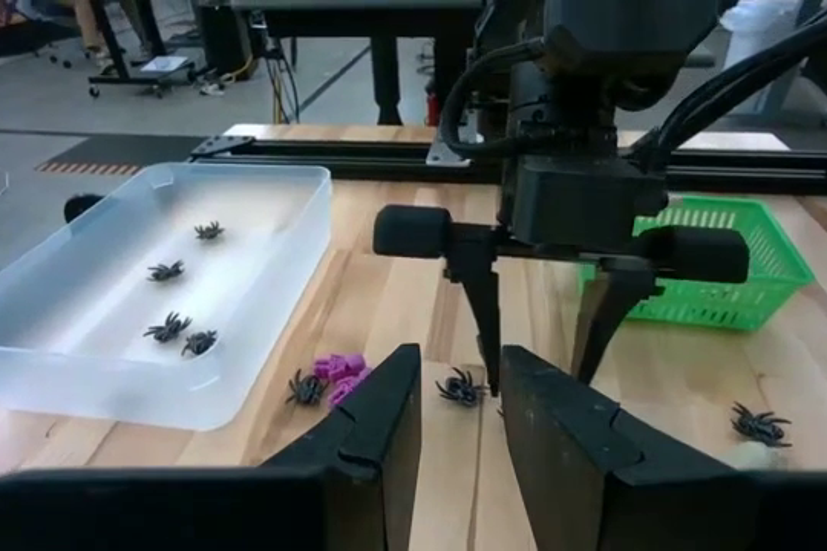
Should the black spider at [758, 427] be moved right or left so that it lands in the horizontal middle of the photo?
Left.
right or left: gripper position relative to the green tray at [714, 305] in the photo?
Left.
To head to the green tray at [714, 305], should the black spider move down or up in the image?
Up.
